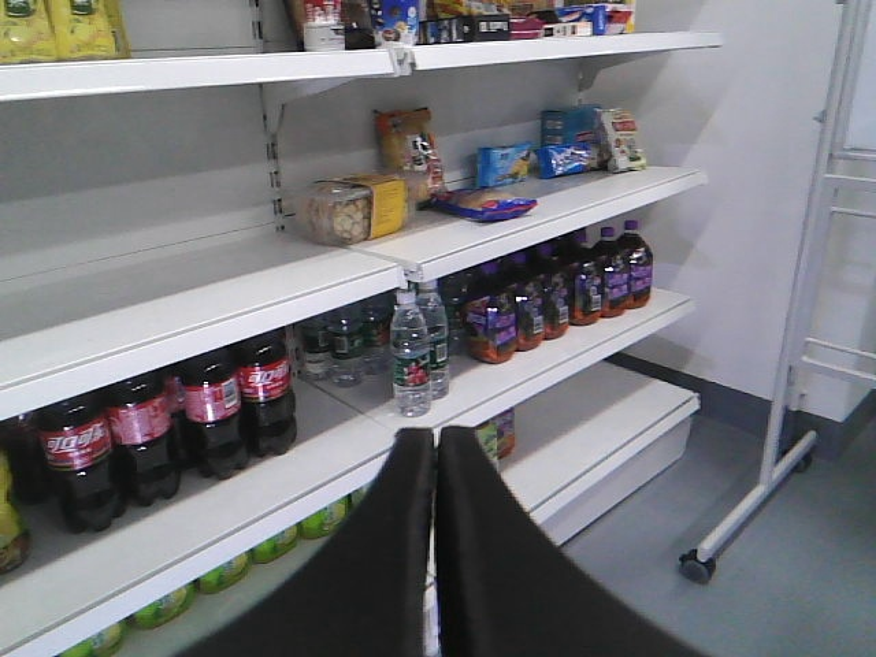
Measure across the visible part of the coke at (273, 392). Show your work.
Actual span ~ 7.7 cm
Opposite edges: (242, 394), (292, 391)
Span in pixels = sqrt((292 - 242)**2 + (394 - 391)**2) = 50 px
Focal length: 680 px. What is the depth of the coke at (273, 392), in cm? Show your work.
Distance from the camera = focal length * actual span / span in pixels = 680 * 7.7 / 50 = 104.7 cm
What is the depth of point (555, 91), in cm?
165.6
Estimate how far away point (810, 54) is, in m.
1.48
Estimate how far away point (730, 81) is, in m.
1.62
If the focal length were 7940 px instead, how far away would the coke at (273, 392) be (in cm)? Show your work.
Distance from the camera = focal length * actual span / span in pixels = 7940 * 7.7 / 50 = 1222.8 cm
